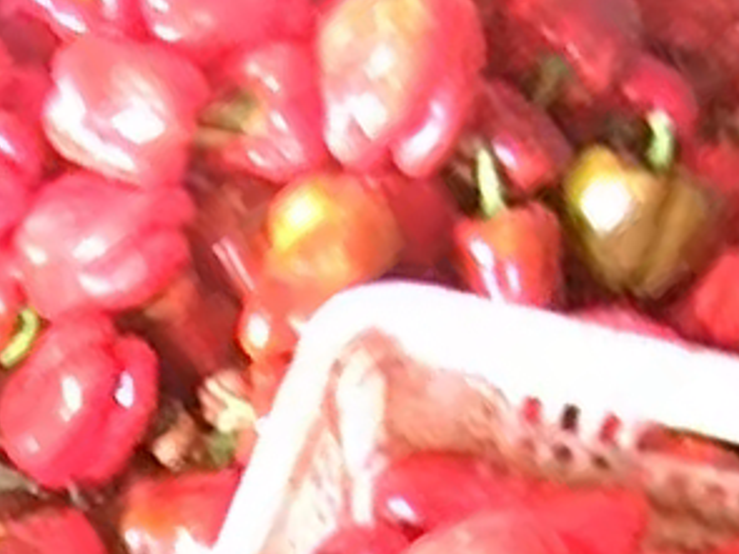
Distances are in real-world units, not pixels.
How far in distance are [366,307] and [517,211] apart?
40.9cm

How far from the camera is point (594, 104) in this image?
113.1 centimetres

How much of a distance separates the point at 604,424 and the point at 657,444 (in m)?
0.025

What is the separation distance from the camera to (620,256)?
101.3 cm

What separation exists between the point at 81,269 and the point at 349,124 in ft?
0.641

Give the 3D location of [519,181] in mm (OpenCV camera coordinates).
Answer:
(98, -62, 1028)

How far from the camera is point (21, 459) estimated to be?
3.084 ft

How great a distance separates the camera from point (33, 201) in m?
1.010

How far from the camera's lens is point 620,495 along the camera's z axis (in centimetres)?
65.2

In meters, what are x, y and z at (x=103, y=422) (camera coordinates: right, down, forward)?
(-0.165, 0.090, 0.929)

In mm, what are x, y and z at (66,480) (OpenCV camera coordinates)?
(-191, 127, 939)

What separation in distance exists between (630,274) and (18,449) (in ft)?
1.357

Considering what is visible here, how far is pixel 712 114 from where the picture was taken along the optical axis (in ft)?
3.967

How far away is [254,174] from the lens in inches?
40.25

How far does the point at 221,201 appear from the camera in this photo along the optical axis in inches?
40.45

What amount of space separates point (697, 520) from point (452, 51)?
1.300 ft

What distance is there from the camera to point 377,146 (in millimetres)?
989
